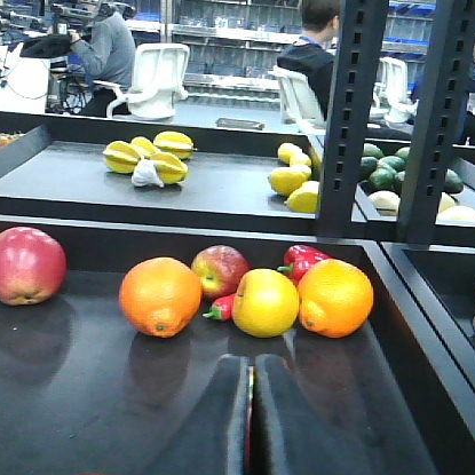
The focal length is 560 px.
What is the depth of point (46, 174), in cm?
128.7
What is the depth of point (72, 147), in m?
1.563
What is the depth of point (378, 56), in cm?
77.4
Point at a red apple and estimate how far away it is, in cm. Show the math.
Location: (25, 268)
Opposite edges: (24, 227), (24, 303)
Size in pixels = 303 - 227 = 76 px
Physical size ~ 9.6 cm
Depth = focal length * physical size / size in pixels = 560 * 9.6 / 76 = 70.7 cm
